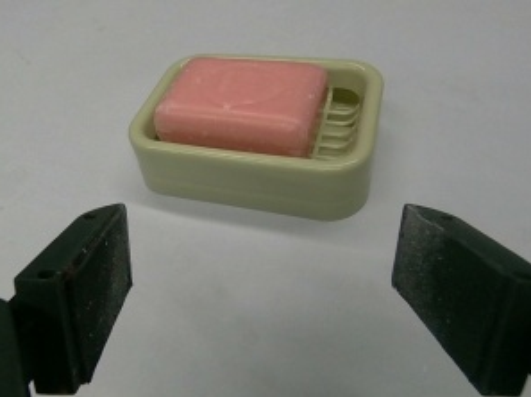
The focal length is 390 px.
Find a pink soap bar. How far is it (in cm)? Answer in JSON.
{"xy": [240, 104], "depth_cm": 18.0}
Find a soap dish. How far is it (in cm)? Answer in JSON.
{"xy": [313, 186], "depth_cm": 17.4}
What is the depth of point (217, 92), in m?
0.19
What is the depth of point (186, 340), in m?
0.16
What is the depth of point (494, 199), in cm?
18.3
